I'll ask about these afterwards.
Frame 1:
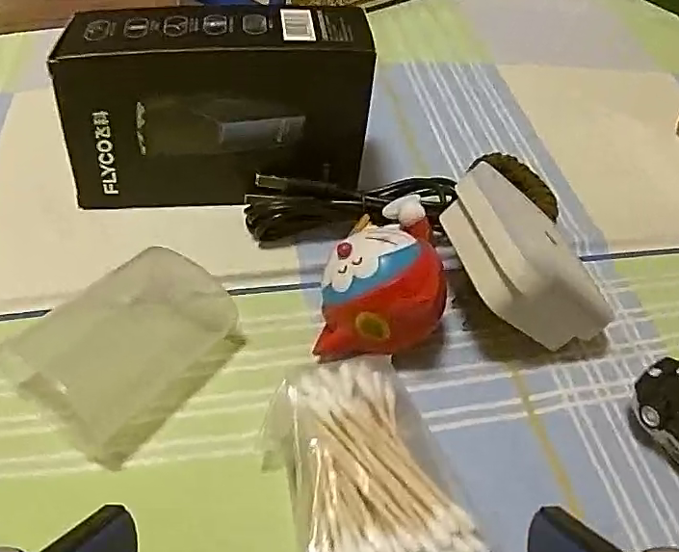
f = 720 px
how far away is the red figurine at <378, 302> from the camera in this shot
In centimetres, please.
24

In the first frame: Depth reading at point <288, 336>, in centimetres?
27

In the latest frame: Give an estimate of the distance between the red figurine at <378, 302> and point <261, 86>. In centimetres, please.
10

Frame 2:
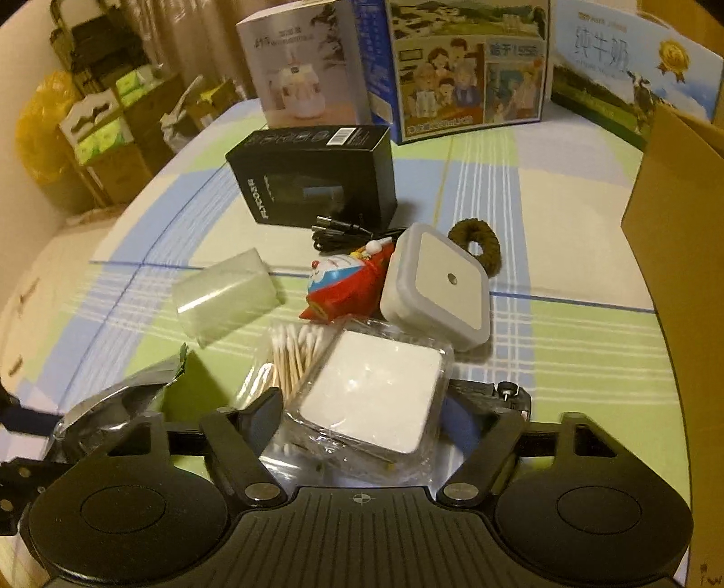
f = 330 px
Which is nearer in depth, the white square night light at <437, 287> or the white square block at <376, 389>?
white square block

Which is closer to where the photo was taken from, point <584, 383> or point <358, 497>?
point <358, 497>

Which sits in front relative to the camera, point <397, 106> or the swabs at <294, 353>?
swabs at <294, 353>

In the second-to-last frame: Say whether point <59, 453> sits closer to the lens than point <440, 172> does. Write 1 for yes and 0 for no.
1

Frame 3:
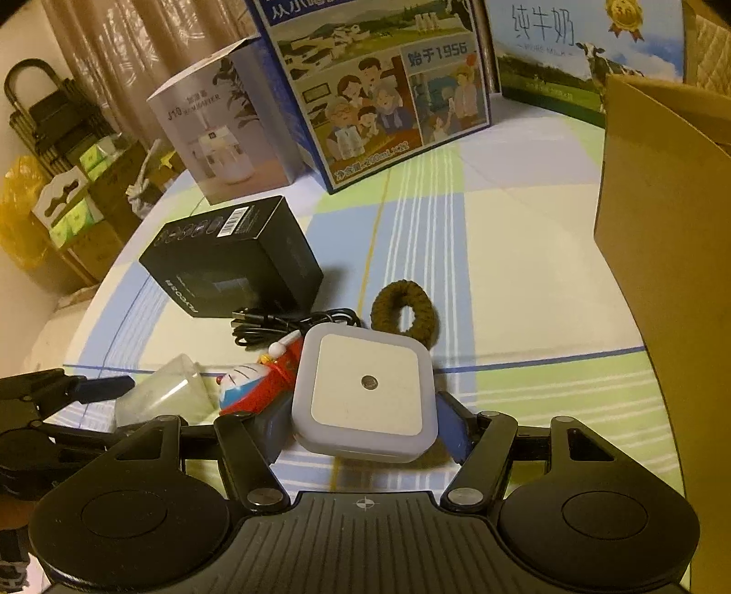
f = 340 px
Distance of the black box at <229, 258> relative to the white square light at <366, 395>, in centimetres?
13

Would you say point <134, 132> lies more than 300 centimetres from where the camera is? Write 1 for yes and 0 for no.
0

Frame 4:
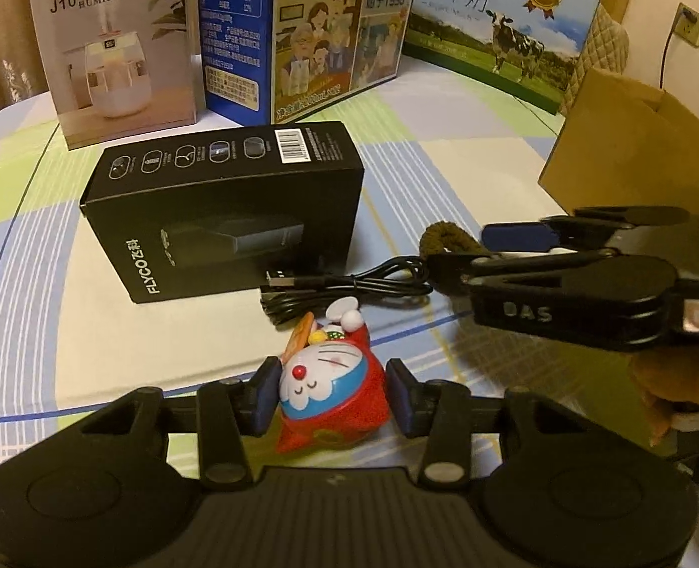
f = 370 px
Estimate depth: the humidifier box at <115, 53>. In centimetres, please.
21

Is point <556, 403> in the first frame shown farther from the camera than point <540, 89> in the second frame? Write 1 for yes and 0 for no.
0

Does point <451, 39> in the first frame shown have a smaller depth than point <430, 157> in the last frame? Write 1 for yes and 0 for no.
0

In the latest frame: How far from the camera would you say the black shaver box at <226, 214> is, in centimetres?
16

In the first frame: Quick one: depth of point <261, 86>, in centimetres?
28

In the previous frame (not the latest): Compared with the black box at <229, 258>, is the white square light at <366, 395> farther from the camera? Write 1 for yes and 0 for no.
0

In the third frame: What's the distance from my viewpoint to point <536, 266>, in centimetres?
21

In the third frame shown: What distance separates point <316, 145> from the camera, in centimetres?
29

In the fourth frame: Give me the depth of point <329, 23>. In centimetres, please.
26

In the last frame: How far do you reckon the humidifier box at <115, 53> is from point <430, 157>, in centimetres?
28

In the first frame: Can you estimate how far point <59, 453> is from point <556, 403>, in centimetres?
18

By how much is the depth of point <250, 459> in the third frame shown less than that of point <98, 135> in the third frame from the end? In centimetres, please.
66

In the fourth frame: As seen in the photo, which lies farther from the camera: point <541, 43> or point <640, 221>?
point <541, 43>

